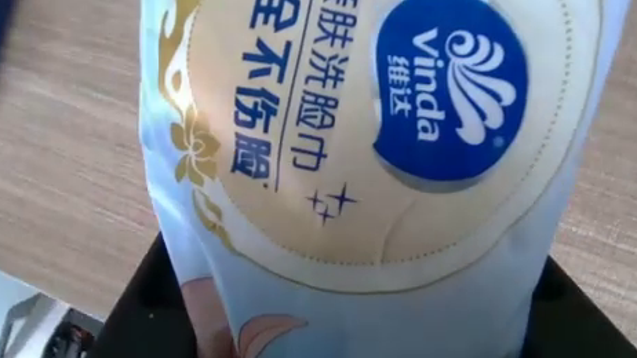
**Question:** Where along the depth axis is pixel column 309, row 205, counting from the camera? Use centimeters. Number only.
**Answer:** 6.7

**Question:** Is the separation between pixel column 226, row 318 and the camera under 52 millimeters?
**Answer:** No

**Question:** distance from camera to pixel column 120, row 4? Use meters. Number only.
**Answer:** 0.269

